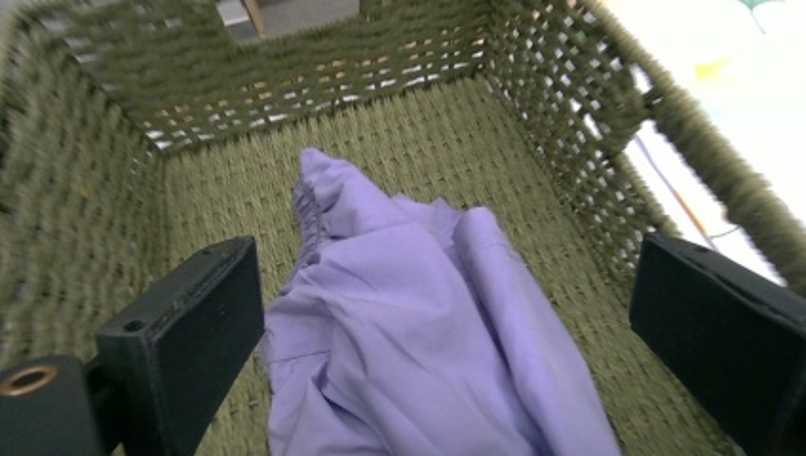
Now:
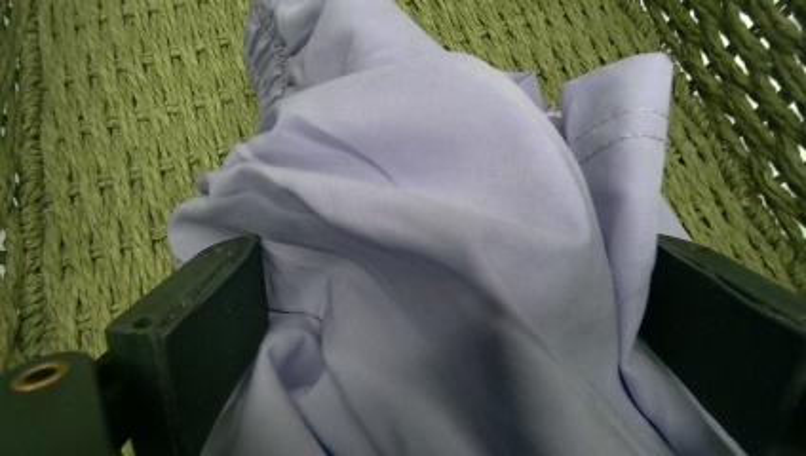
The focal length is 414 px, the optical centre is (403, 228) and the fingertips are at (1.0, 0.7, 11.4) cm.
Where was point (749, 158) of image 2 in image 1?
[604, 253]
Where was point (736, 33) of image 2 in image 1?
[583, 180]
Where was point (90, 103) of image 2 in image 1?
[197, 235]
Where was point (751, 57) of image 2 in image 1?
[594, 194]
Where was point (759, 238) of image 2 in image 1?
[617, 303]
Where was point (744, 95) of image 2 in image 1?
[594, 215]
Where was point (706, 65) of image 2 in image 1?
[575, 195]
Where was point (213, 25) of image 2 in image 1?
[270, 181]
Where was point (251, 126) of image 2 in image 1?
[295, 245]
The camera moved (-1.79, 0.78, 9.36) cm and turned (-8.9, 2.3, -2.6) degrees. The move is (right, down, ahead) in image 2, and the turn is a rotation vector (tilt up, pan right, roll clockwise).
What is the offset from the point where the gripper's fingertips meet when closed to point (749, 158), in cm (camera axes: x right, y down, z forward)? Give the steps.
Same point in image 1: (604, 253)
Lens distortion: small
Without the rotation = (604, 253) rotated by (8.9, -2.3, 2.6) degrees = (584, 197)
Shift in x = 584 − 749 = -165 px
Pixels from centre = 584 − 403 = 181 px
Depth = (focal length × move right − pixels from centre × move ahead) / shift = (414 × (-1.79) − 181 × 9.36) / (-165) = (-741.06 − 1694.16) / (-165) = -2435.22 / (-165) = 14.8 cm
Right of the camera = (x − centre x) × depth / focal length = (749 − 403) × 14.8 / 414 = 12.4 cm
Down from the camera = (y − centre y) × depth / focal length = (158 − 228) × 14.8 / 414 = -2.5 cm
From the fingertips = (right, down, depth) − fingertips = (12.4, -2.5, 14.8) − (1.0, 0.7, 11.4) = (11.4, -3.2, 3.4) cm
Is that point where the fingertips would close? no
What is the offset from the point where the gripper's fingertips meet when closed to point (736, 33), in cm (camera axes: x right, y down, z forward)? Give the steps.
Same point in image 1: (583, 180)
Lens distortion: small
Without the rotation = (583, 180) rotated by (8.9, -2.3, 2.6) degrees = (572, 123)
Shift in x = 572 − 736 = -164 px
Pixels from centre = 572 − 403 = 169 px
Depth = (focal length × move right − pixels from centre × move ahead) / shift = (414 × (-1.79) − 169 × 9.36) / (-164) = (-741.06 − 1581.84) / (-164) = -2322.9 / (-164) = 14.2 cm
Right of the camera ≈ 11.6 cm
Down from the camera ≈ -6.7 cm
From the fingertips = (right, down, depth) − fingertips = (11.6, -6.7, 14.2) − (1.0, 0.7, 11.4) = (10.6, -7.4, 2.8) cm
Is that point where the fingertips would close? no
